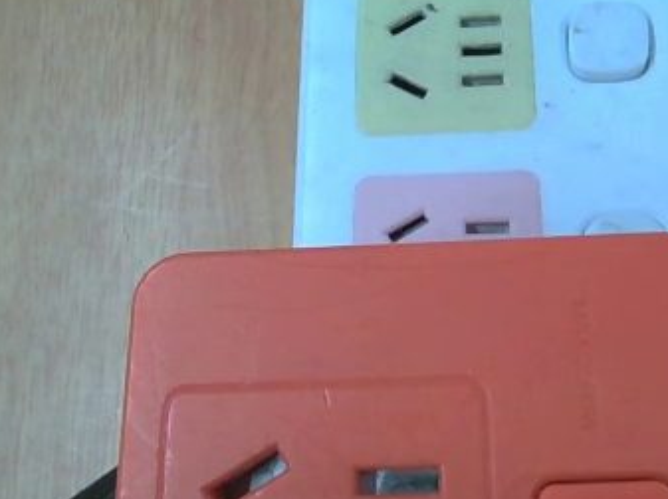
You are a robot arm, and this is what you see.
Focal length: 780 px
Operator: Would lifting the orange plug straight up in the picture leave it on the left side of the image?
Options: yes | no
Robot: no
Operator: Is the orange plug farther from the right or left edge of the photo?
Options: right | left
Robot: left
